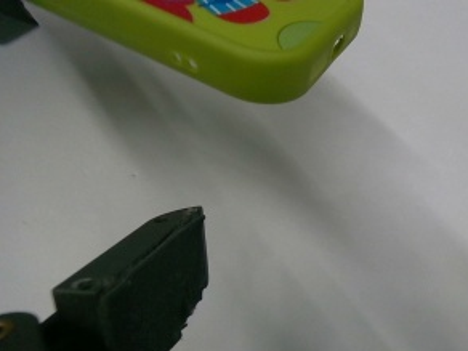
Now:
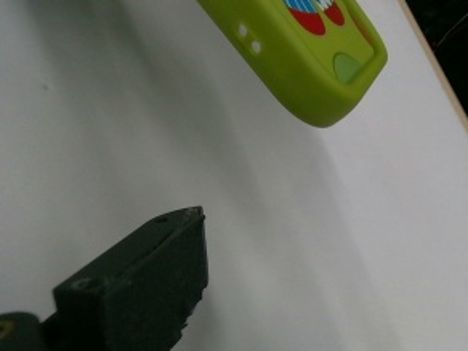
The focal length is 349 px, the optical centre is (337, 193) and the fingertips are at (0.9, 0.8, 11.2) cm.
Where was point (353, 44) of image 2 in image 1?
[311, 8]
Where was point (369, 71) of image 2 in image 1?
[332, 21]
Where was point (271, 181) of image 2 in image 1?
[325, 175]
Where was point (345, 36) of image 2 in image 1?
[299, 6]
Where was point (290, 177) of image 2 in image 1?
[345, 163]
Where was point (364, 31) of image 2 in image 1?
out of view
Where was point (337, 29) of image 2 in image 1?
[287, 5]
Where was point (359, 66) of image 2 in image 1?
[319, 23]
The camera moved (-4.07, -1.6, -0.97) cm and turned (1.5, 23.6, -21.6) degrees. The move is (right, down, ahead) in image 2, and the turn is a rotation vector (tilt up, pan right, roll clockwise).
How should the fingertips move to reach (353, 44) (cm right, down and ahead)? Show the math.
Match in image 1: (311, 8)
Lens distortion: small
Without the rotation = (311, 8) rotated by (-1.5, -23.6, 21.6) degrees = (236, -19)
Disparity in x = 236 − 353 = -117 px
Pixels from centre = 236 − 337 = -101 px
Depth = (focal length × move right − pixels from centre × move ahead) / disparity = (349 × (-4.07) − (-101) × (-0.97)) / (-117) = (-1420.43 − 97.97) / (-117) = -1518.4 / (-117) = 13.0 cm
Right of the camera = (x − centre x) × depth / focal length = (353 − 337) × 13.0 / 349 = 0.6 cm
Down from the camera = (y − centre y) × depth / focal length = (44 − 193) × 13.0 / 349 = -5.6 cm
From the fingertips = (right, down, depth) − fingertips = (0.6, -5.6, 13.0) − (0.9, 0.8, 11.2) = (-0.3, -6.4, 1.8) cm
Would closing now pinch that exact spot? no
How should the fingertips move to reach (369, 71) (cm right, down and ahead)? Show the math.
Match in image 1: (332, 21)
Lens distortion: small
Without the rotation = (332, 21) rotated by (-1.5, -23.6, 21.6) degrees = (252, 6)
Disparity in x = 252 − 369 = -117 px
Pixels from centre = 252 − 337 = -85 px
Depth = (focal length × move right − pixels from centre × move ahead) / disparity = (349 × (-4.07) − (-85) × (-0.97)) / (-117) = (-1420.43 − 82.45) / (-117) = -1502.88 / (-117) = 12.8 cm
Right of the camera = (x − centre x) × depth / focal length = (369 − 337) × 12.8 / 349 = 1.2 cm
Down from the camera = (y − centre y) × depth / focal length = (71 − 193) × 12.8 / 349 = -4.5 cm
From the fingertips = (right, down, depth) − fingertips = (1.2, -4.5, 12.8) − (0.9, 0.8, 11.2) = (0.3, -5.3, 1.6) cm
Would closing now pinch that exact spot? no
